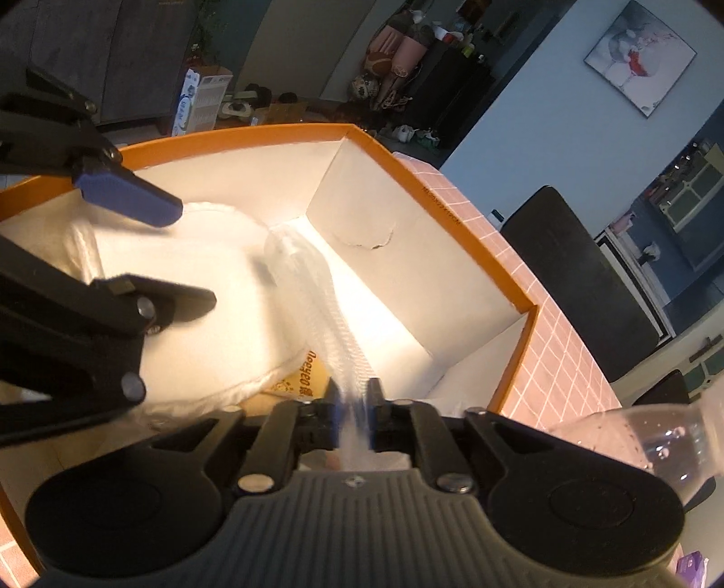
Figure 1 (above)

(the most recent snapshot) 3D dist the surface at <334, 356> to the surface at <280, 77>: 2.37 m.
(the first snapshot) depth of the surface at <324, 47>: 1.83 m.
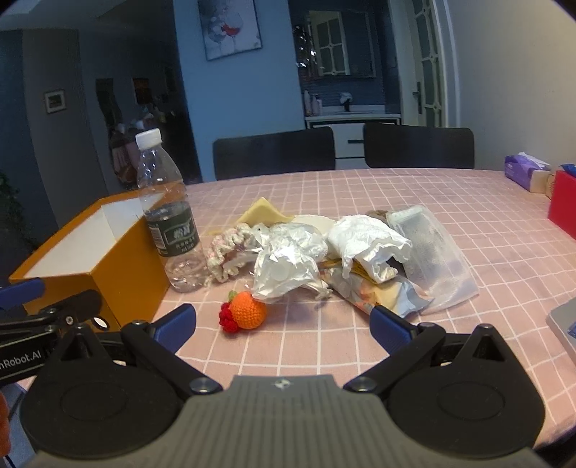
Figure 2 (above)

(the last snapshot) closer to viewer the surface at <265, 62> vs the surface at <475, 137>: The surface at <475, 137>.
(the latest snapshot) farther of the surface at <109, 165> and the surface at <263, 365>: The surface at <109, 165>.
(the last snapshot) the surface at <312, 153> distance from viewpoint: 0.82 m.
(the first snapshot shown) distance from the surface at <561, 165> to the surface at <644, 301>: 0.88 m.
